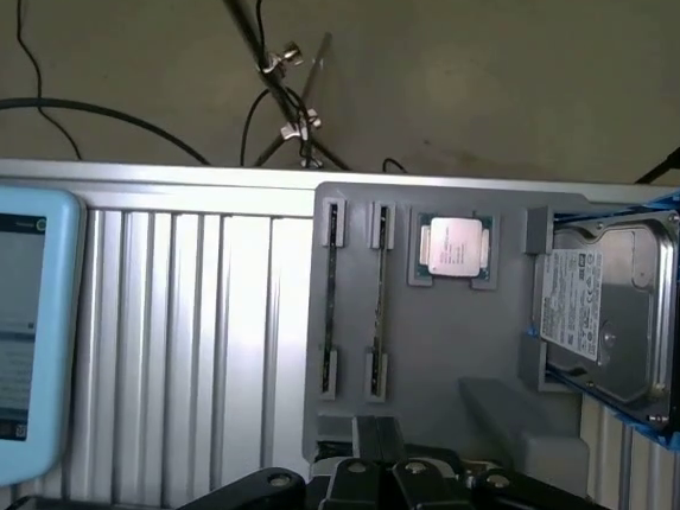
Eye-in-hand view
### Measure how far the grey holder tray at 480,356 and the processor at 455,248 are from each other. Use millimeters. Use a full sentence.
The vector from the grey holder tray at 480,356 to the processor at 455,248 has a length of 86 millimetres.

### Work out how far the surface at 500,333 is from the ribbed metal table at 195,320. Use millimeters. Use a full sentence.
The ribbed metal table at 195,320 lies at a distance from the surface at 500,333 of about 236 millimetres.

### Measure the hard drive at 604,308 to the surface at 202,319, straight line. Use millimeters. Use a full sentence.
The surface at 202,319 lies at a distance from the hard drive at 604,308 of about 277 millimetres.

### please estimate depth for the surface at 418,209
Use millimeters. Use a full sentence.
The photo places the surface at 418,209 at a depth of 347 millimetres.

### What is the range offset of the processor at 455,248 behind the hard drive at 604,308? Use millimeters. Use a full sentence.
Depth-wise, the processor at 455,248 exceeds the hard drive at 604,308 by 89 millimetres.

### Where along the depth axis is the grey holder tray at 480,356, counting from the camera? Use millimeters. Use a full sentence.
The grey holder tray at 480,356 sits 354 millimetres from the camera.

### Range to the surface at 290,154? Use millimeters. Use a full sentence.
From the viewpoint of this photo, the surface at 290,154 is 1099 millimetres away.

